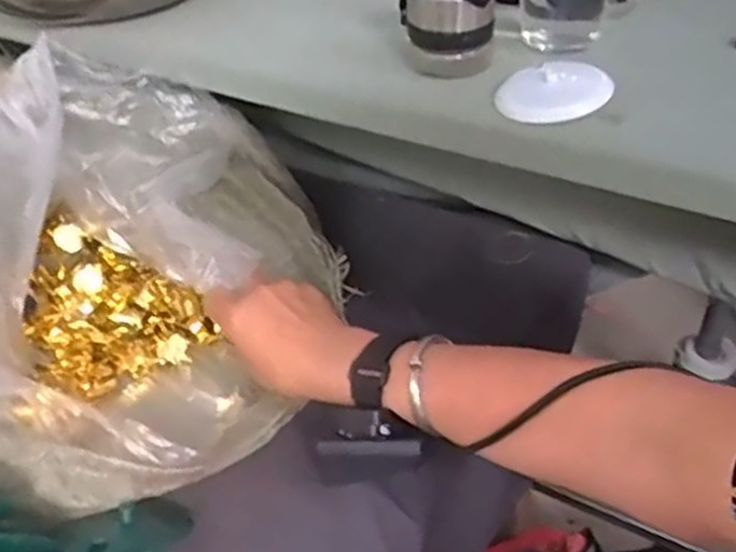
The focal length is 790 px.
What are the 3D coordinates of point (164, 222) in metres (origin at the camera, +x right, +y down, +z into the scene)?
(-0.138, -0.036, 0.538)

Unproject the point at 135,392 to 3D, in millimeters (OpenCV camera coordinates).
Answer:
(-174, 88, 594)

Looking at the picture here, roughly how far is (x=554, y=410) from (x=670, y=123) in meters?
0.611

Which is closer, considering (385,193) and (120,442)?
(120,442)

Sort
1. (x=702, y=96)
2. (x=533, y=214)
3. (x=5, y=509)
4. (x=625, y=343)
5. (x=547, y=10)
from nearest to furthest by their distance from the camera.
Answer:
(x=5, y=509) < (x=547, y=10) < (x=533, y=214) < (x=702, y=96) < (x=625, y=343)

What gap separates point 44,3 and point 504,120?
16.17 inches

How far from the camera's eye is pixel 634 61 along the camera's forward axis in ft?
2.547

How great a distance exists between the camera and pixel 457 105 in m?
0.526

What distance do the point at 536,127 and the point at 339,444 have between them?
23.6 cm

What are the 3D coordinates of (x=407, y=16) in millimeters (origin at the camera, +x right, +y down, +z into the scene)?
(29, -185, 561)

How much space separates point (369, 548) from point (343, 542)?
16 millimetres

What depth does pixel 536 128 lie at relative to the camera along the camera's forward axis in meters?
0.502

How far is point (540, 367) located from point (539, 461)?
2.13 inches

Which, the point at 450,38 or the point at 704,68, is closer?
the point at 450,38

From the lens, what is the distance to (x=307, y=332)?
1.717ft

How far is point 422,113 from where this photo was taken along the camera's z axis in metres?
0.539

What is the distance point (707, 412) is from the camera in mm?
365

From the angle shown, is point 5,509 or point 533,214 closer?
point 5,509

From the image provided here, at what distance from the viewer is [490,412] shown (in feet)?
1.470

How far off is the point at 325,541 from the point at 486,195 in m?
0.329

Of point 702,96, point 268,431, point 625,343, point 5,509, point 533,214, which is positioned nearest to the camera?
point 5,509

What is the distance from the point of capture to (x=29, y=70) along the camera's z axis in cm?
59.0

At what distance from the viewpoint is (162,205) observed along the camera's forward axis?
0.531 meters
